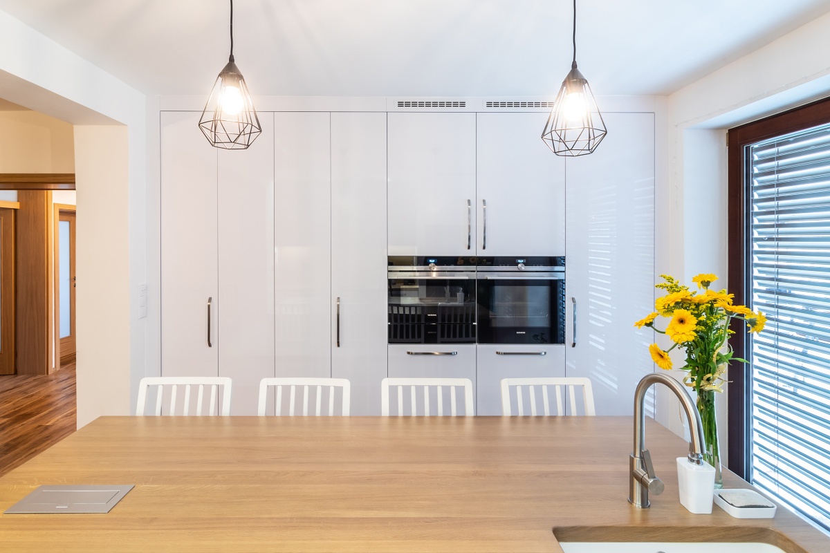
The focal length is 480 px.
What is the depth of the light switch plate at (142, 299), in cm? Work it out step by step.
Edges: (143, 284), (143, 317)
Actual span ≈ 20.8 cm
Span in pixels = 317 - 284 = 33 px
Depth = focal length × actual span / span in pixels = 480 × 20.8 / 33 = 302.5 cm
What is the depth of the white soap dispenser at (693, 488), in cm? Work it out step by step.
Edges: (695, 462), (695, 513)
Actual span ≈ 12.5 cm
Span in pixels = 513 - 462 = 51 px
Depth = focal length × actual span / span in pixels = 480 × 12.5 / 51 = 117.6 cm
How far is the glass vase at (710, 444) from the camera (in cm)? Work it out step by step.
Edges: (706, 390), (714, 487)
Actual span ≈ 25.4 cm
Span in pixels = √((714 - 706)² + (487 - 390)²) = 97 px
Depth = focal length × actual span / span in pixels = 480 × 25.4 / 97 = 125.7 cm
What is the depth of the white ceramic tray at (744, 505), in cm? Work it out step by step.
Edges: (715, 503), (774, 503)
Actual span ≈ 14.2 cm
Span in pixels = 774 - 715 = 59 px
Depth = focal length × actual span / span in pixels = 480 × 14.2 / 59 = 115.5 cm
